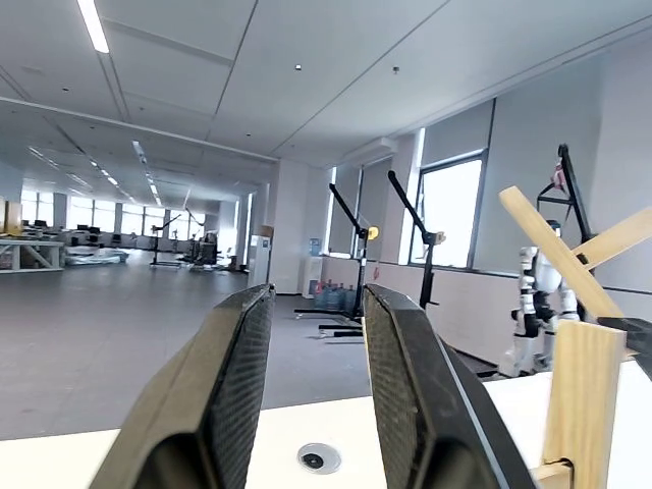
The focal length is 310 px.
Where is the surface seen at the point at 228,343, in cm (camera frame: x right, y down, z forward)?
(-2.0, 1.6, 6.5)

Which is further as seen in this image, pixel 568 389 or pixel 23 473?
pixel 23 473

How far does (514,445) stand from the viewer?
52 mm

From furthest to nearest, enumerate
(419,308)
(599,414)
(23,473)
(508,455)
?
1. (23,473)
2. (599,414)
3. (419,308)
4. (508,455)

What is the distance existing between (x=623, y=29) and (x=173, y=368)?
10.580 ft

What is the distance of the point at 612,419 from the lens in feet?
0.660

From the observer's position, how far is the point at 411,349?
0.064 meters

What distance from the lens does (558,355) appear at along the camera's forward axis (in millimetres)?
224

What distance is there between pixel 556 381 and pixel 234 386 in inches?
9.82

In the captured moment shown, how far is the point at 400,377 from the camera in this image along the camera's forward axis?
0.064m

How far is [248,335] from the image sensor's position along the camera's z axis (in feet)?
0.240

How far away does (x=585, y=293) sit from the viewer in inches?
11.04

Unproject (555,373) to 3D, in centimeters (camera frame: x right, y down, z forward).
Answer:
(16.6, 7.7, 22.4)

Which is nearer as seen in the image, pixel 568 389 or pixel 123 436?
pixel 123 436

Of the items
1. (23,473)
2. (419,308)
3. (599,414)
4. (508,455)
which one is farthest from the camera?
(23,473)

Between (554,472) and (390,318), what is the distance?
21.8 cm

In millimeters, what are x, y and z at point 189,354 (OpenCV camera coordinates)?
(-28, 18, 63)

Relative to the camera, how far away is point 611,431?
0.656 ft

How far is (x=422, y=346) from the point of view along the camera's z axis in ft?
0.213

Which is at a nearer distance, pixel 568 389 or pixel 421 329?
pixel 421 329

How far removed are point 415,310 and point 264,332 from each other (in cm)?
4.2

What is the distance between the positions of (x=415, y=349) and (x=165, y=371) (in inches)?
1.96
